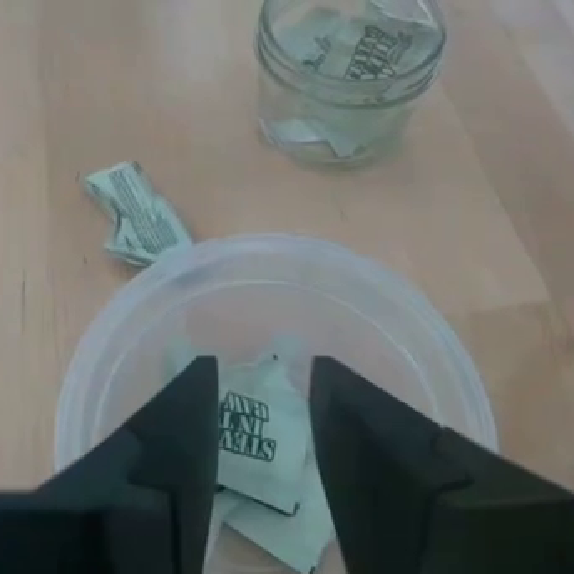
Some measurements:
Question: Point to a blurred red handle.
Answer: I can't answer that: there isn't a blurred red handle in the photo.

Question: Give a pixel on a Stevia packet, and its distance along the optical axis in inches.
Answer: (x=251, y=430), 6.8in

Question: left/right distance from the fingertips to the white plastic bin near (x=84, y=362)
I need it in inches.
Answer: My estimate is 1.8in to the left.

